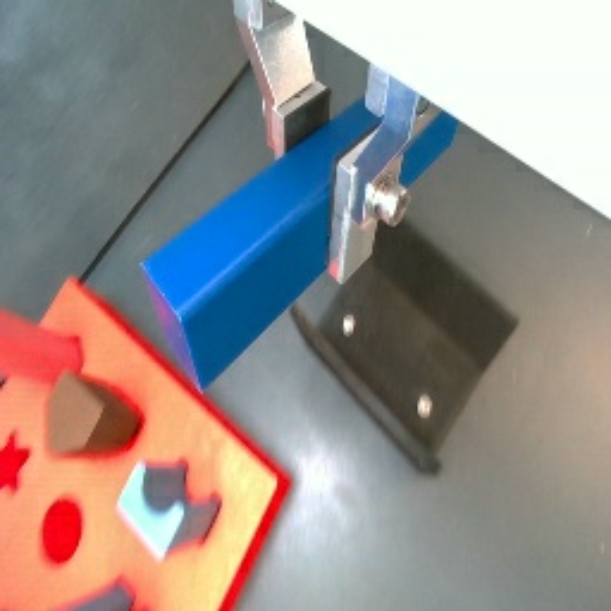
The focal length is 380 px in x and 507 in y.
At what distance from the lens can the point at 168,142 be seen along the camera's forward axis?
1.253 feet

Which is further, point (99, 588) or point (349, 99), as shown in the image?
point (349, 99)

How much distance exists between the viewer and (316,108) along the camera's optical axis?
0.139 metres

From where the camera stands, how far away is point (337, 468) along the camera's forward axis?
29.5cm

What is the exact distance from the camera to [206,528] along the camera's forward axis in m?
0.249

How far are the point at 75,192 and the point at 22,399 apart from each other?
150mm

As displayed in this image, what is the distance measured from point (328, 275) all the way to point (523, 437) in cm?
18.0

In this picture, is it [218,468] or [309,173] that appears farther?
[218,468]

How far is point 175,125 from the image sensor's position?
381 millimetres

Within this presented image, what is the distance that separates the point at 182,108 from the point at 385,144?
0.329 metres

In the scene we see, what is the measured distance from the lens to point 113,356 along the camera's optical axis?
298 millimetres

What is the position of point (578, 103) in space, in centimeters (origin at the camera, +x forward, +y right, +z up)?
(5.7, 4.3, 2.3)

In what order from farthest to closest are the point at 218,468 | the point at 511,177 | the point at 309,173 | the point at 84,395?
the point at 511,177
the point at 218,468
the point at 84,395
the point at 309,173

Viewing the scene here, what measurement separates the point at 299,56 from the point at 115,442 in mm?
225

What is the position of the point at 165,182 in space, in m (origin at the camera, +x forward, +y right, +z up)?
(0.391, -0.139, 0.099)

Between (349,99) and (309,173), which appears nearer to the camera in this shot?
(309,173)

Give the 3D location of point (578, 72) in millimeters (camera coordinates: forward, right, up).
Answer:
(55, 42, 26)

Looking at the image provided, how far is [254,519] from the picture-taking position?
25.0 cm

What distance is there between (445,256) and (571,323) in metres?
0.109

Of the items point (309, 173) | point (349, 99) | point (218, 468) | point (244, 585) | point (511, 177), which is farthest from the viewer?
point (349, 99)

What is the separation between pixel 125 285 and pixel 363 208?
12.51 inches

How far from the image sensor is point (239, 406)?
321mm

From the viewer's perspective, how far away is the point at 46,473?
0.285 m
